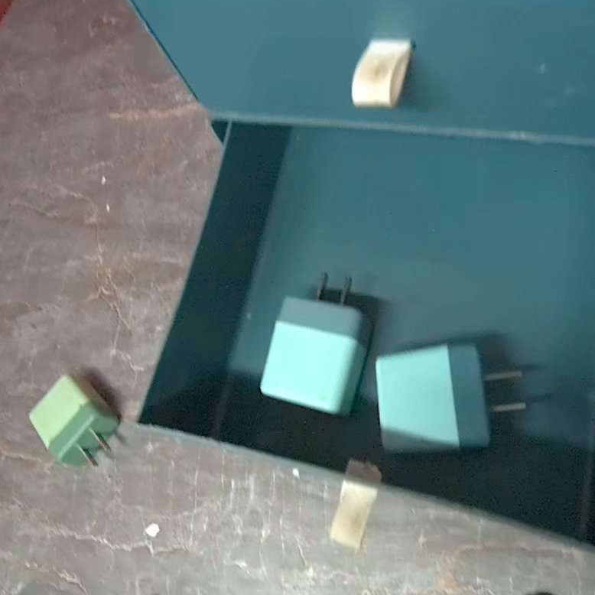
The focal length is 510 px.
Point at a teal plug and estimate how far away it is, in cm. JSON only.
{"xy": [320, 336], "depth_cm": 23.6}
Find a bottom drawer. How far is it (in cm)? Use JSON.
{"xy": [492, 243], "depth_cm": 25.1}
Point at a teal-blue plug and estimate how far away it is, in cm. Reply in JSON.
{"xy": [437, 412], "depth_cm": 21.1}
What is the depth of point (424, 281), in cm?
25.6
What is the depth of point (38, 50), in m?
0.54
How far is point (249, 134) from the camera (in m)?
0.26
